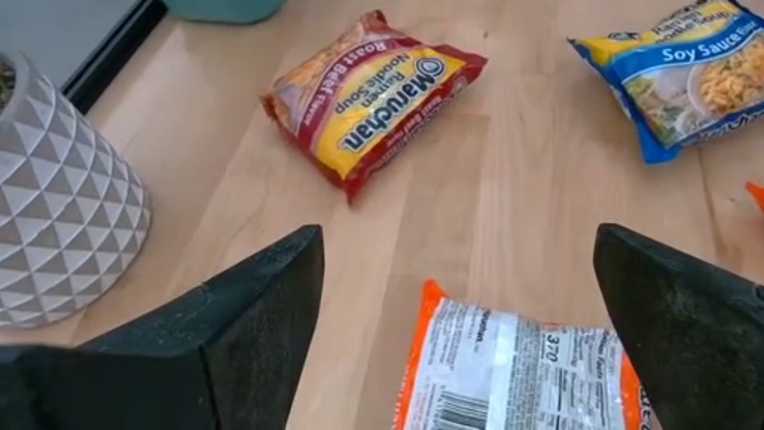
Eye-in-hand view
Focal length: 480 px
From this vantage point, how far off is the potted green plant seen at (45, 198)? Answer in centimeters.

24.9 cm

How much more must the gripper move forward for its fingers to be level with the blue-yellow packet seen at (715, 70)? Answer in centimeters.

20.8 cm

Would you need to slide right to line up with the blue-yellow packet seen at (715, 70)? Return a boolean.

true

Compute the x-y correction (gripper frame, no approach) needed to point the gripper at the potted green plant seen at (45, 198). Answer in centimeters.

left 20.6 cm, down 4.5 cm

